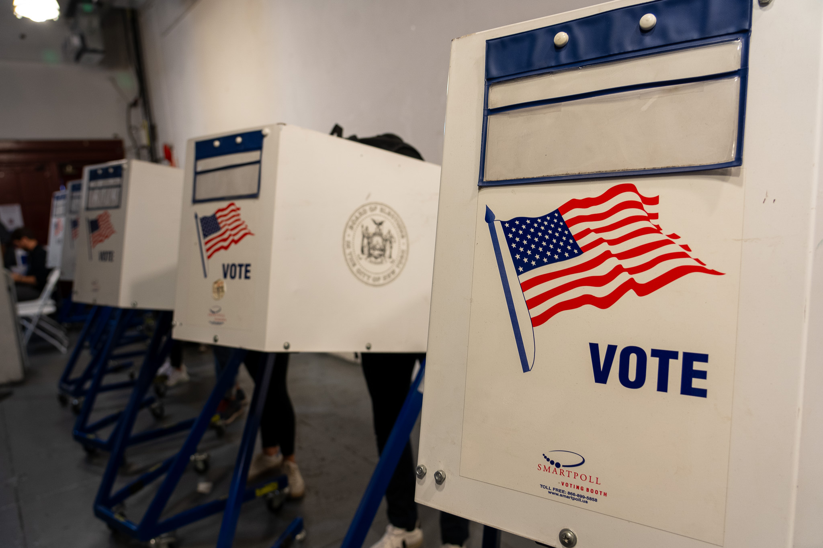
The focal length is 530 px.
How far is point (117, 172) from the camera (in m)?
1.872
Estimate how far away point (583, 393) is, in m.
0.639
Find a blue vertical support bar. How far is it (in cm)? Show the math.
Pixel: (132, 410)
Edge pixels: (98, 504), (167, 313)
Apparent span = √((167 − 98)² + (504 − 313)²) = 203 px
Actual span ≈ 66.1 cm
Distance from the camera = focal length × actual span / apparent span = 530 × 66.1 / 203 = 172.6 cm
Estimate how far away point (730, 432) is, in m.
0.587
